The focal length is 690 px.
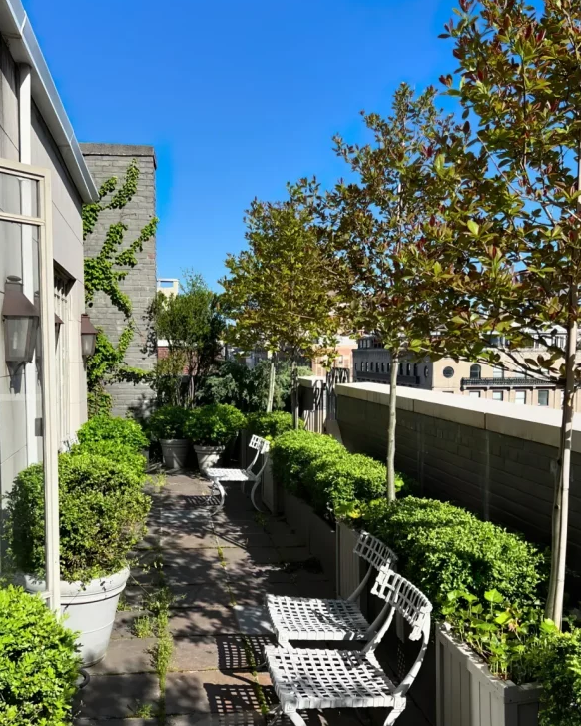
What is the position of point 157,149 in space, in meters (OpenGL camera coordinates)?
(-2.67, 4.28, -13.97)

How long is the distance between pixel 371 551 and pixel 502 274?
213 cm

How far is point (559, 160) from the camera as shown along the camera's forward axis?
3.08m

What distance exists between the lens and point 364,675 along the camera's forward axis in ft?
11.7

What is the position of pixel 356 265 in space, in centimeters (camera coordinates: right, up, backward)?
(54, 80, -569)

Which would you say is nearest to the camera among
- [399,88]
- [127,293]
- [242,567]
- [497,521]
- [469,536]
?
[469,536]

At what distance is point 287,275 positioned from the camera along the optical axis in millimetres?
8783

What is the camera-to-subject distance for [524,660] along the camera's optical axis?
2834 millimetres

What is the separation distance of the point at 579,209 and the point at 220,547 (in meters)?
5.51

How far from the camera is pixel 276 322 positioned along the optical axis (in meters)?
9.59

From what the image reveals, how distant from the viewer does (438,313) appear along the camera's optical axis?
326 cm

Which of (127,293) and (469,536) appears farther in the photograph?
(127,293)

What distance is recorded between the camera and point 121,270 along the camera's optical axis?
44.1 ft

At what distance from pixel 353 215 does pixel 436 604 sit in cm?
327

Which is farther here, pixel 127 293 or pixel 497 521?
pixel 127 293

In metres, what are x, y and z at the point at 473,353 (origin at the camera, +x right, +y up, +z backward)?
(0.84, 0.04, -3.16)

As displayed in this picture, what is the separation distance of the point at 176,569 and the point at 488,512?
126 inches

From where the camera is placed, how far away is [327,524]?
250 inches

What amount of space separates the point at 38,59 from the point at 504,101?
14.2 feet

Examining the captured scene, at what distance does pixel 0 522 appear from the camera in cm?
363

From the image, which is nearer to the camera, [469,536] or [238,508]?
[469,536]

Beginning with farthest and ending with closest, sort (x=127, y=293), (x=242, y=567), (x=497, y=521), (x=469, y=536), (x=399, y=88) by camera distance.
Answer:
(x=127, y=293), (x=242, y=567), (x=399, y=88), (x=497, y=521), (x=469, y=536)

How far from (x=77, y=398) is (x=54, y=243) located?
303cm
